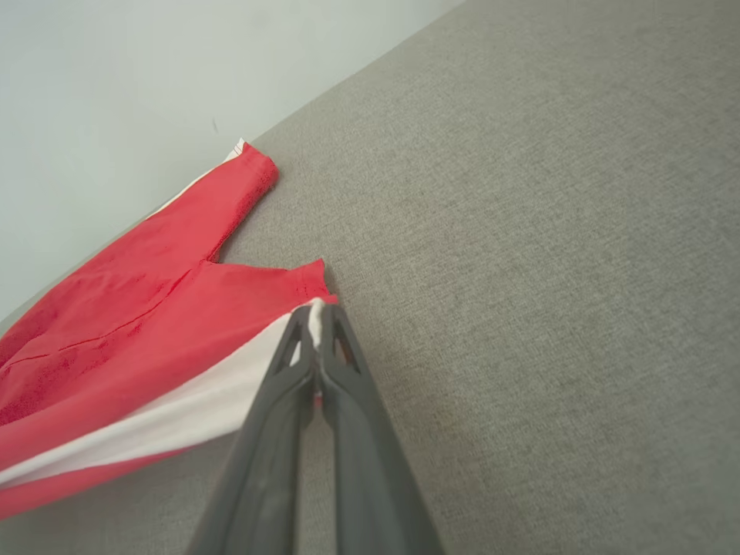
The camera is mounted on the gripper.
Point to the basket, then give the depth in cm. I don't see any basket in this image.
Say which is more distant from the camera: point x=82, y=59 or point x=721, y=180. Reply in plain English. It's point x=82, y=59.
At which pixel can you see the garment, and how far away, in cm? x=146, y=331, 25.6 centimeters
